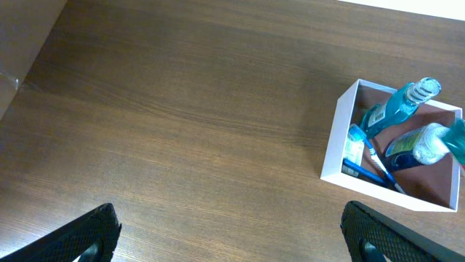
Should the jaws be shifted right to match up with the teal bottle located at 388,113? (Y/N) Y
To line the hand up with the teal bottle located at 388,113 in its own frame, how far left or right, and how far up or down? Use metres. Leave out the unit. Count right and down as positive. 0.271, 0.081
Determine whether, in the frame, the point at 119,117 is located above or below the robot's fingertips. above
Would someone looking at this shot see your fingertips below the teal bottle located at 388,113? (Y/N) Y
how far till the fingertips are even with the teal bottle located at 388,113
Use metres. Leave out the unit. 0.314
